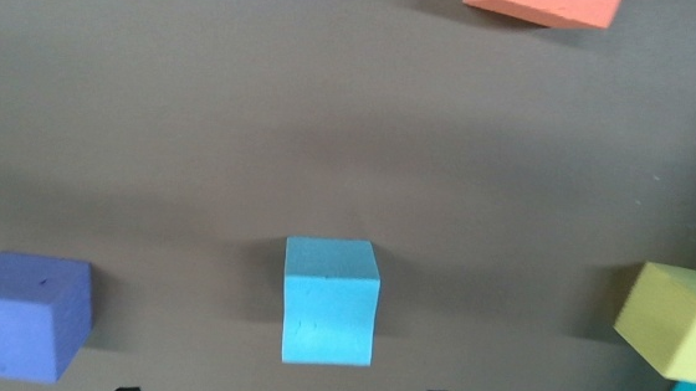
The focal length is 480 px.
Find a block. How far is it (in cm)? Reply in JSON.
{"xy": [20, 314], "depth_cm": 29.0}
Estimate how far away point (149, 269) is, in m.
0.346
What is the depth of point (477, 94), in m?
0.303
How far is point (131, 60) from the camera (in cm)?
29.1
